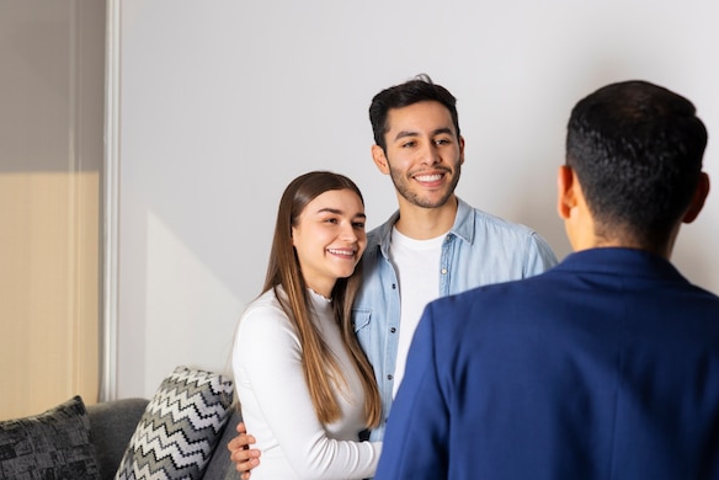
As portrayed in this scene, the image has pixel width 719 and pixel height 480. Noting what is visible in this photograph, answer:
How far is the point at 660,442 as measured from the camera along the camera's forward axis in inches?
44.4

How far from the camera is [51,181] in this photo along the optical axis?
12.9ft

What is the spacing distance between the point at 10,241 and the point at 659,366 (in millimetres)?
3190

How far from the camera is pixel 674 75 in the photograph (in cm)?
240

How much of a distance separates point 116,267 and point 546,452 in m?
3.30

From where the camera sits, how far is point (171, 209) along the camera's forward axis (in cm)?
391

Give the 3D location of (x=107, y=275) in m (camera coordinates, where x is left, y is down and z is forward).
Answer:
(1.13, 0.16, 4.19)

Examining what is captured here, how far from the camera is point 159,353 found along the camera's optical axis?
3.99m

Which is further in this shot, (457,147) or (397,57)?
(397,57)

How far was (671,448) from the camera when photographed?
1.13 metres

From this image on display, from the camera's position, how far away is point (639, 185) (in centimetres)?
117

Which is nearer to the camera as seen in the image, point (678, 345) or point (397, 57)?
point (678, 345)

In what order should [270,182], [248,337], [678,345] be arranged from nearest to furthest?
1. [678,345]
2. [248,337]
3. [270,182]

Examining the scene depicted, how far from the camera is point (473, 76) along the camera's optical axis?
2.87 meters

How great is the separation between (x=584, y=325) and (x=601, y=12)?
1668 millimetres

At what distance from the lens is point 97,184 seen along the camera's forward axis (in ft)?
13.6

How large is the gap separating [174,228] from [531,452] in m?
2.94

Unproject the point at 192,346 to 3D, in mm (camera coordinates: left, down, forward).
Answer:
(686, 438, 3834)

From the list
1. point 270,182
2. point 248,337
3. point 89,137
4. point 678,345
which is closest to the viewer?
point 678,345

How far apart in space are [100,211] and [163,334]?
26.0 inches

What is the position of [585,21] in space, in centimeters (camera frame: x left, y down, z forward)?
(-63, -61, 262)

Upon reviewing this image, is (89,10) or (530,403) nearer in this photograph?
(530,403)

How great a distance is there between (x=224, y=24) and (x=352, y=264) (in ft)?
5.58
